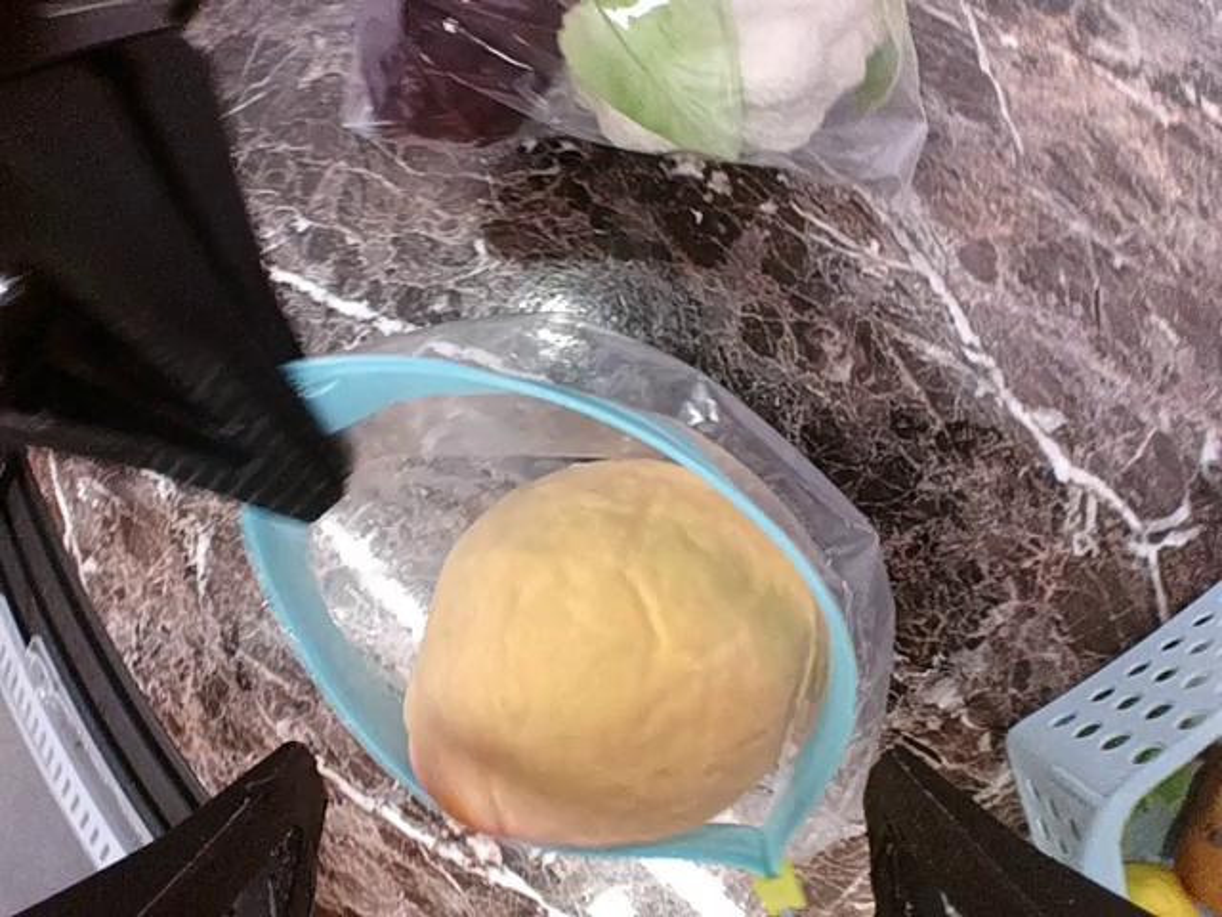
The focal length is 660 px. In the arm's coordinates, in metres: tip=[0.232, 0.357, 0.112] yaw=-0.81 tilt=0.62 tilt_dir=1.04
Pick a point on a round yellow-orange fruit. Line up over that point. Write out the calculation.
Round yellow-orange fruit: at (611, 650)
Spot straight below the gripper: (595, 792)
Offset right in the image ≈ 0.004 m
Offset up in the image ≈ 0.024 m
Image right, in the arm's axes = (cos(yaw), sin(yaw)) = (cos(-0.81), sin(-0.81)) = (0.689, -0.724)
Image up, in the arm's axes = (-sin(yaw), cos(yaw)) = (0.724, 0.689)
Move = offset right × image right + offset up × image up = 0.004 × (0.689, -0.724) + 0.024 × (0.724, 0.689) = (0.020, 0.014) m
Target = tip + move = (0.232, 0.357) + (0.020, 0.014) = (0.252, 0.371) m
Distance to move = √(0.020² + 0.014²) = 0.024 m
Lined up before the move (within 0.02 m)? 0.024 ≥ 0.02, so no
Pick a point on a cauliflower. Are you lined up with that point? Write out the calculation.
Cauliflower: at (762, 56)
Spot straight below the gripper: (595, 792)
Offset right in the image ≈ 0.038 m
Offset up in the image ≈ 0.159 m
Image right, in the arm's axes = (cos(yaw), sin(yaw)) = (cos(-0.81), sin(-0.81)) = (0.689, -0.724)
Image up, in the arm's axes = (-sin(yaw), cos(yaw)) = (0.724, 0.689)
Move = offset right × image right + offset up × image up = 0.038 × (0.689, -0.724) + 0.159 × (0.724, 0.689) = (0.141, 0.082) m
Target = tip + move = (0.232, 0.357) + (0.141, 0.082) = (0.373, 0.439) m
Distance to move = √(0.141² + 0.082²) = 0.163 m
Lined up (within 0.02 m)? 0.163 ≥ 0.02, so no
